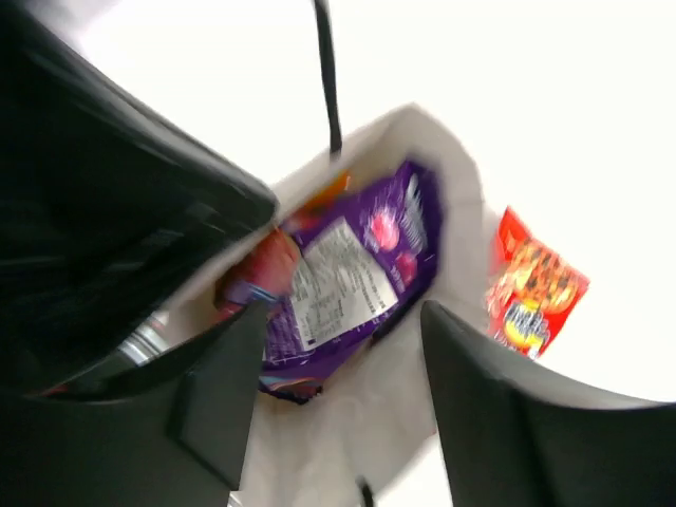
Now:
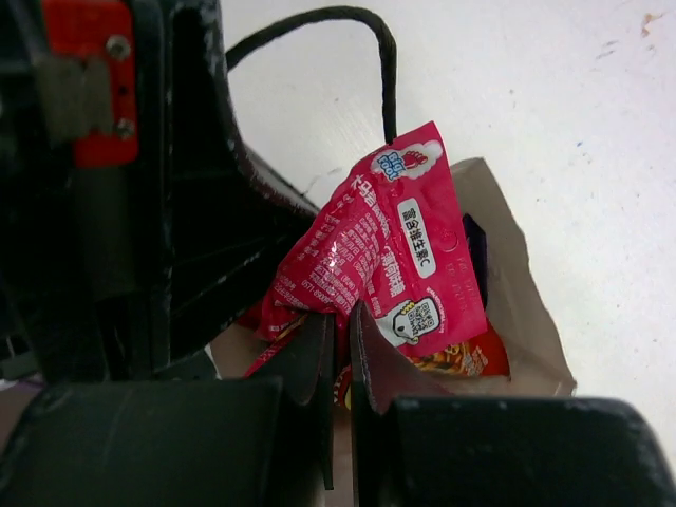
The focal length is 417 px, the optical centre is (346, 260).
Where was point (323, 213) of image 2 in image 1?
moved
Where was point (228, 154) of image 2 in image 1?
moved
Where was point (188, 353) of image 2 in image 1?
moved
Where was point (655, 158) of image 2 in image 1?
[540, 74]
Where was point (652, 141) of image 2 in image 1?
[534, 56]
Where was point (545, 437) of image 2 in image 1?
on the gripper
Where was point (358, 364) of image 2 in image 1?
on the gripper
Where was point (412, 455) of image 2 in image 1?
on the gripper
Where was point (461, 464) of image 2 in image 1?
on the gripper
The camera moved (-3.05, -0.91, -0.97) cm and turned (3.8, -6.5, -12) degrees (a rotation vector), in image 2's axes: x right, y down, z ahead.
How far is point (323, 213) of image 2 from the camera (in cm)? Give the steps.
In image 1: it moved, so can't triangulate
Estimated depth ≈ 12.8 cm
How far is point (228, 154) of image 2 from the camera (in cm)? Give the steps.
In image 1: it moved, so can't triangulate
Estimated depth ≈ 8.6 cm
